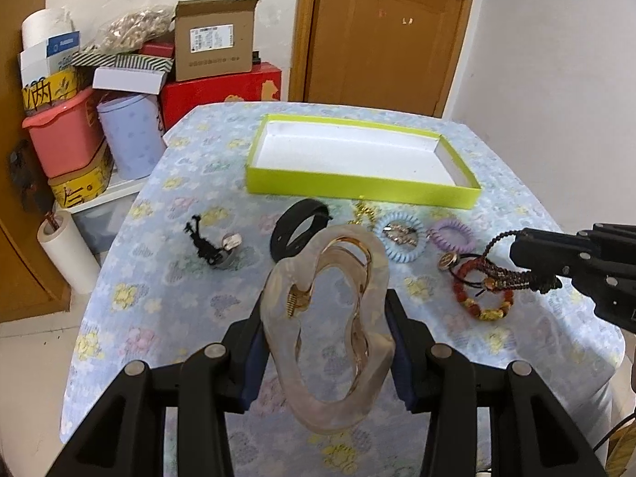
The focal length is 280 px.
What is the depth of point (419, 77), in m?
1.212
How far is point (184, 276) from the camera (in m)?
0.210
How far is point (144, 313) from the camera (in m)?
0.177
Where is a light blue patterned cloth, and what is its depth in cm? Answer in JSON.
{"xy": [159, 304], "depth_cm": 18.6}
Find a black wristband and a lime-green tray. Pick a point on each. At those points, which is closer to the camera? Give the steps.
Black wristband: at (303, 209), depth ≈ 21.0 cm
Lime-green tray: at (433, 152), depth ≈ 42.8 cm
Comparison: 21.0 < 42.8
Answer: black wristband
